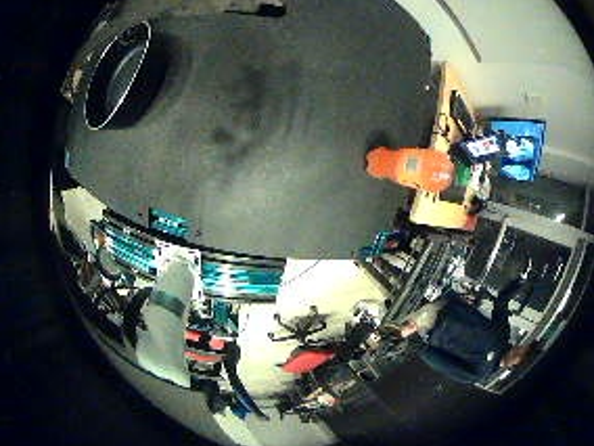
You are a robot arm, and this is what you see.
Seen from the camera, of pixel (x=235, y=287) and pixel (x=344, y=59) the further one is pixel (x=235, y=287).
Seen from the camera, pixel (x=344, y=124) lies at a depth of 27.6 cm.
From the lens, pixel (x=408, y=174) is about 20.9 cm away.
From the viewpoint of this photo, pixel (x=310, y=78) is 22.4 cm away.
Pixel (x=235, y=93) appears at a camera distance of 21.2 cm.
